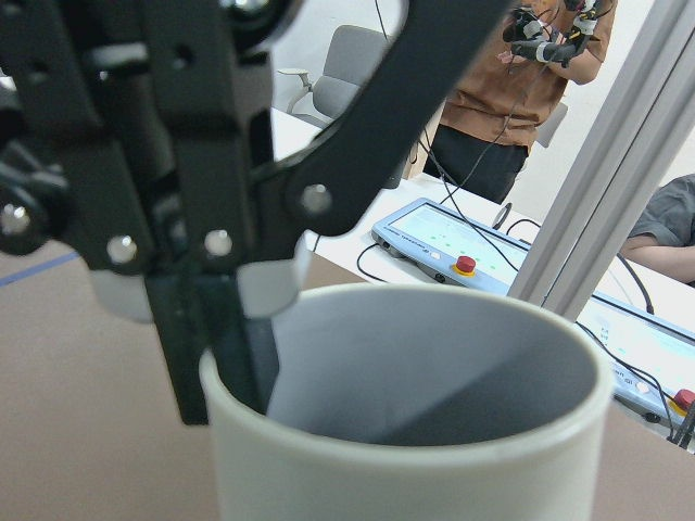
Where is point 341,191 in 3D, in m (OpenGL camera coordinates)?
(-0.001, 0.011, -0.080)

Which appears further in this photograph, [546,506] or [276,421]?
[276,421]

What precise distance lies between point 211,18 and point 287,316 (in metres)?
0.072

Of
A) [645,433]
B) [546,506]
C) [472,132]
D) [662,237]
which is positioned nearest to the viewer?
[546,506]

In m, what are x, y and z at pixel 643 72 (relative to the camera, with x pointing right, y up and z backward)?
(0.205, 0.130, -0.348)

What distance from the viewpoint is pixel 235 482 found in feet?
0.266

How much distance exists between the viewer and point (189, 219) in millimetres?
84

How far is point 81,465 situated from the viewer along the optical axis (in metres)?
0.313

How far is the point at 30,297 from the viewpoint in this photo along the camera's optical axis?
423 mm

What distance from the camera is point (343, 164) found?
0.257ft

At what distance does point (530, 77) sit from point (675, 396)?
977 mm

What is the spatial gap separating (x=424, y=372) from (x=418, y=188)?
1013mm

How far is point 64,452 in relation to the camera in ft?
1.040

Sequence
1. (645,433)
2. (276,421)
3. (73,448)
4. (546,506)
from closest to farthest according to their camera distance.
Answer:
(546,506) < (276,421) < (73,448) < (645,433)

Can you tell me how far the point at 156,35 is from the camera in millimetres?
70

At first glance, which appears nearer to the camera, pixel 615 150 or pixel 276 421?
pixel 276 421

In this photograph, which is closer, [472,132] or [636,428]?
[636,428]

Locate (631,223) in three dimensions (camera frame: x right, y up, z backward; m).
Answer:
(0.220, 0.028, -0.390)

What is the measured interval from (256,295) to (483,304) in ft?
0.220

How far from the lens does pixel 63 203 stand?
0.089m

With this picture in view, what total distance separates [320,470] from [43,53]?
7.0 cm

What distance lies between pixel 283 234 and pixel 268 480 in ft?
0.128

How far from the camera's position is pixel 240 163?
80 mm
